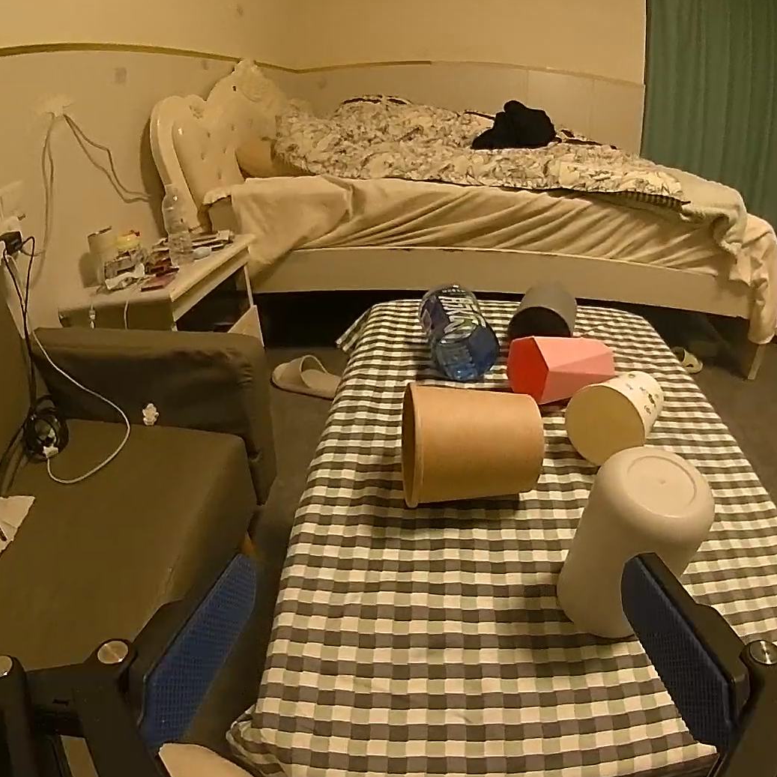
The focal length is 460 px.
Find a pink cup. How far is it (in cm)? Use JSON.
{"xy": [560, 367], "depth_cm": 39.7}
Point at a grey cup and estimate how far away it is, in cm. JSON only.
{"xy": [542, 315], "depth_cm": 46.4}
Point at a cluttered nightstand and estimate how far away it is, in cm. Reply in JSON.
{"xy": [162, 281], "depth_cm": 88.0}
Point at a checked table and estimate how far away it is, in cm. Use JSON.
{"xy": [455, 633], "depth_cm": 25.0}
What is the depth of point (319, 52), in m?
1.996
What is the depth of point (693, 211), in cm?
112.9
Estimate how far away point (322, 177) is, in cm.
127.3
